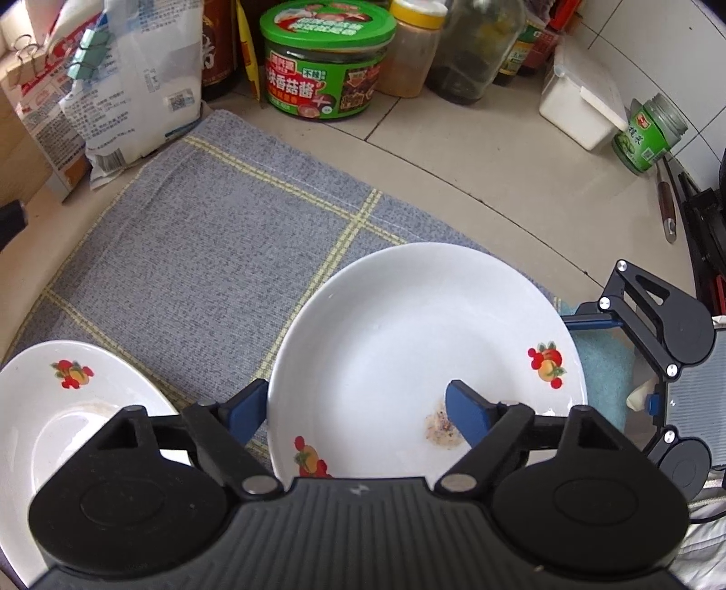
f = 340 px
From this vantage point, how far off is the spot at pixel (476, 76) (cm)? 26
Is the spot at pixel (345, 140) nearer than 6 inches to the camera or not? no
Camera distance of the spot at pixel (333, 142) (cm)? 24
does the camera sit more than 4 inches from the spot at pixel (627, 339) yes
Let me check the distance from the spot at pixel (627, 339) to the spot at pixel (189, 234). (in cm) 36
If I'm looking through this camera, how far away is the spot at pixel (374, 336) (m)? 0.16
